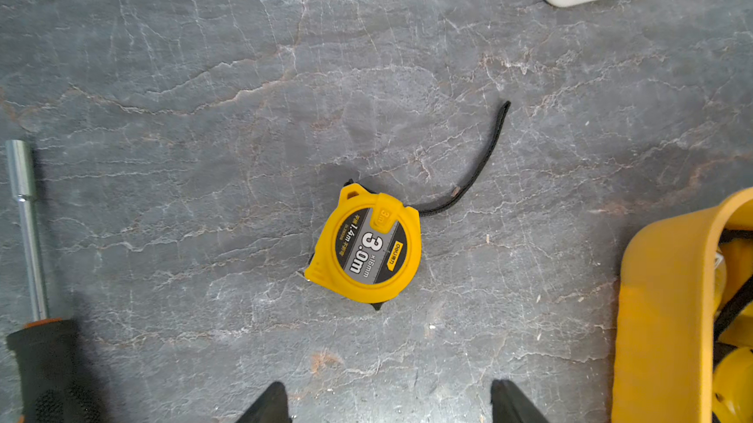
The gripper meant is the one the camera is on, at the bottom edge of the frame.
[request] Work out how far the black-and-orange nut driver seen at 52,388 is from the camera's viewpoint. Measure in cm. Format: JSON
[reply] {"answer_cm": 14.6}
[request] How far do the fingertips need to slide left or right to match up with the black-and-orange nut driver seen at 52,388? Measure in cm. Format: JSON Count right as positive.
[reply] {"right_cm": -16.8}
